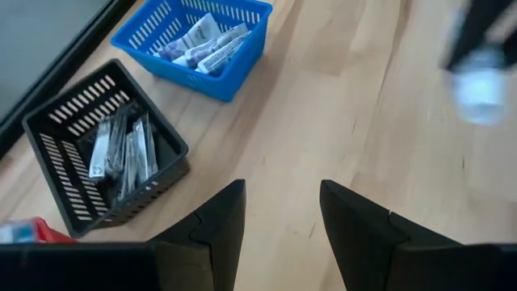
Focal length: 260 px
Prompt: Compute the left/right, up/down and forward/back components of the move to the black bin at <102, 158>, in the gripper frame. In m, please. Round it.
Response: 0.18 m to the left / 0.05 m down / 0.16 m forward

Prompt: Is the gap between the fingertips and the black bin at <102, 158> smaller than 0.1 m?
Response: No

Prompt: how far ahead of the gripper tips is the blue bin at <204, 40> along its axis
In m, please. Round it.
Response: 0.26 m

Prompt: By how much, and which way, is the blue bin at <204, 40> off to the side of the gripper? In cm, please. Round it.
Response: 8 cm to the left

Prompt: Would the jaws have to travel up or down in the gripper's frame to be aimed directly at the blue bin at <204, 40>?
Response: Up

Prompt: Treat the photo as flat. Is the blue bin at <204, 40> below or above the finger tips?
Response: Above

